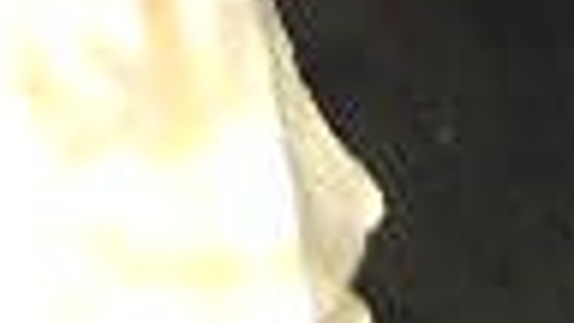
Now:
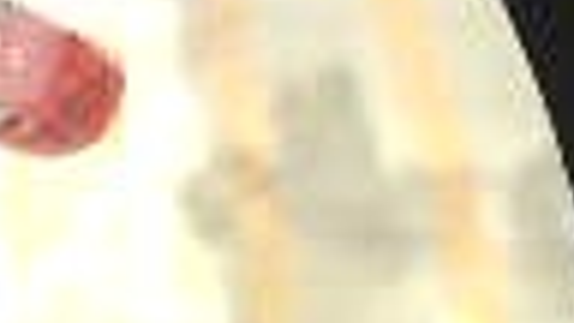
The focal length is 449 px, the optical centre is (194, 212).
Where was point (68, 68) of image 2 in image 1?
out of view
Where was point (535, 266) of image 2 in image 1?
out of view
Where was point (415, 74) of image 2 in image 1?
out of view
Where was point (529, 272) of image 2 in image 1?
out of view
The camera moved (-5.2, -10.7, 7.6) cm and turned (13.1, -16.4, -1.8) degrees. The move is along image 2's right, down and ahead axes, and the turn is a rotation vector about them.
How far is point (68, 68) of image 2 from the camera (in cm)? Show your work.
Same point in image 1: out of view, so can't triangulate
Estimated depth ~ 17.6 cm
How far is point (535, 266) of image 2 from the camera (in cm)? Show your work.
Same point in image 1: out of view, so can't triangulate
Estimated depth ~ 11.3 cm
